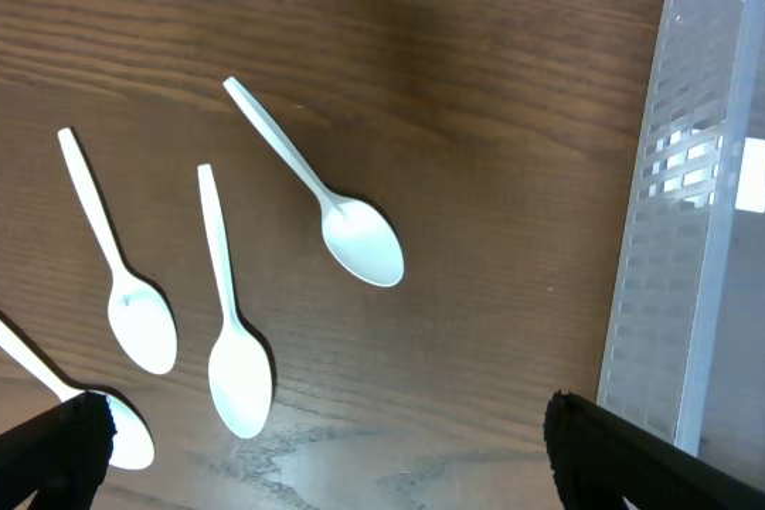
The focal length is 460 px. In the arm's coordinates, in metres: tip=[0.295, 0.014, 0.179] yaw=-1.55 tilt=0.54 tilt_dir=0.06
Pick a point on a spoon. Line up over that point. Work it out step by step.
Spoon: at (142, 323)
Where the gripper would land: (328, 336)
Error right in the image ≈ -0.116 m
Error up in the image ≈ 0.005 m
Image right, in the arm's axes = (cos(yaw), sin(yaw)) = (cos(-1.55), sin(-1.55)) = (0.021, -1.000)
Image up, in the arm's axes = (-sin(yaw), cos(yaw)) = (1.000, 0.021)
Move = error right × image right + error up × image up = -0.116 × (0.021, -1.000) + 0.005 × (1.000, 0.021) = (0.003, 0.116) m
Goal = tip + move = (0.295, 0.014) + (0.003, 0.116) = (0.298, 0.130) m
Length of the move = √(0.003² + 0.116²) = 0.116 m
Lined up already (within 0.02 m)? 0.116 ≥ 0.02, so no
